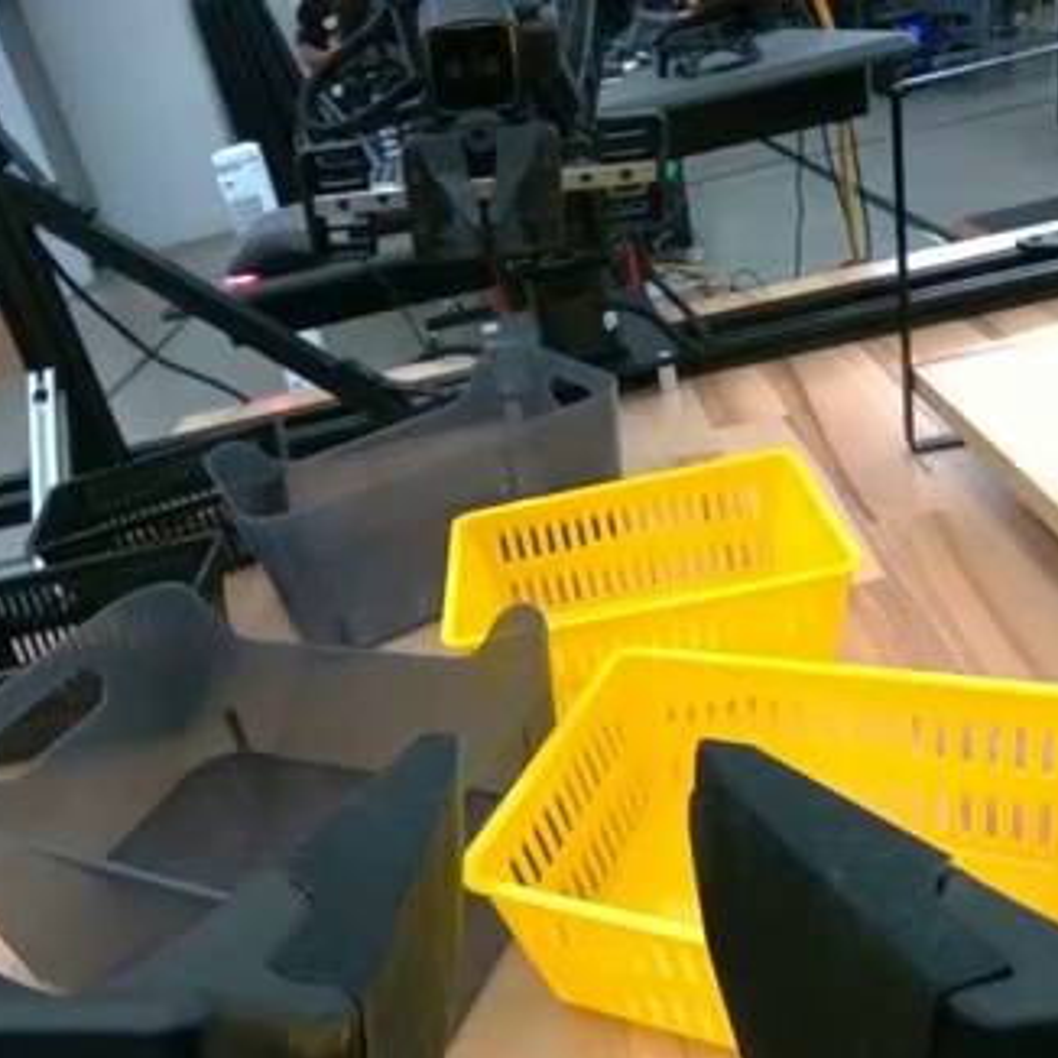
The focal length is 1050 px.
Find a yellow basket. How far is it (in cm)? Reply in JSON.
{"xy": [696, 556], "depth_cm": 47.7}
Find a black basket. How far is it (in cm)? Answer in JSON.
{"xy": [1, 621], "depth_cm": 56.1}
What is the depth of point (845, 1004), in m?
0.072
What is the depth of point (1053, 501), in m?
0.403
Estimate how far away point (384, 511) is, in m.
0.483
